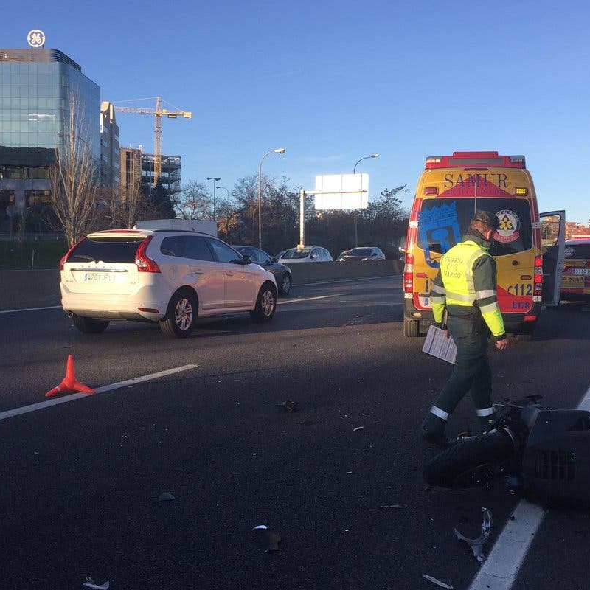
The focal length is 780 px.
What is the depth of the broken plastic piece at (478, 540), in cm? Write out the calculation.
Endpoints: (456, 528), (481, 562)
Physical size ≈ 22.2 cm
Size in pixels = √((481 - 456)² + (562 - 528)²) = 42 px
Depth = focal length · physical size / size in pixels = 780 · 22.2 / 42 = 412.3 cm
